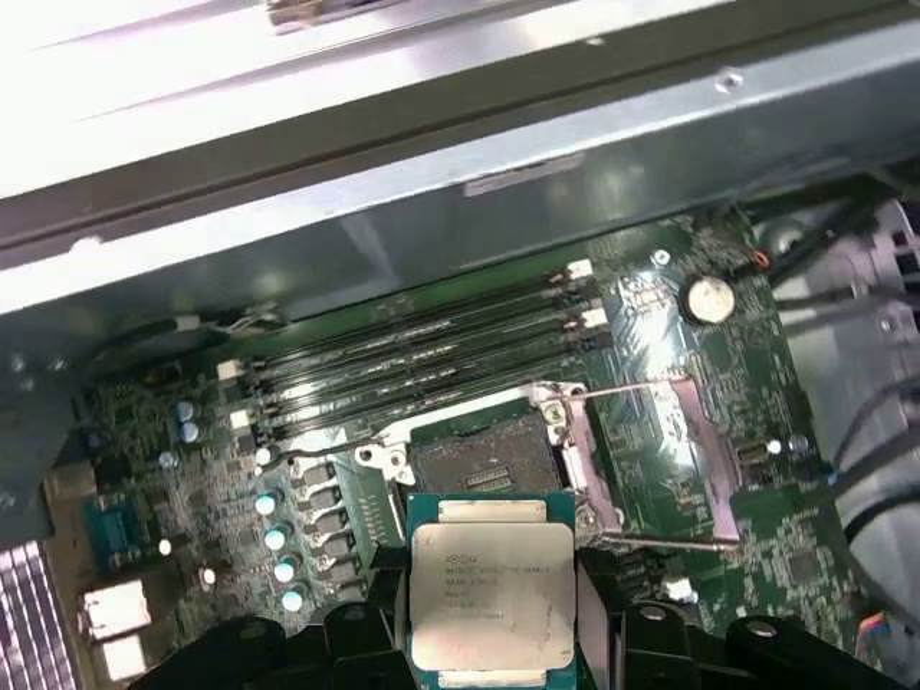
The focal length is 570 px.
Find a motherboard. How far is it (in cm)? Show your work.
Location: (611, 370)
Endpoints: (85, 441), (810, 433)
Size in the image = √((810 - 85)² + (441 - 433)²) = 725 px
Physical size ≈ 31.2 cm
Distance from the camera = focal length · physical size / size in the image = 570 · 31.2 / 725 = 24.5 cm
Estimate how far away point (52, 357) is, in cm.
18.4
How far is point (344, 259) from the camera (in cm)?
17.2
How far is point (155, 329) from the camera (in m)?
0.193
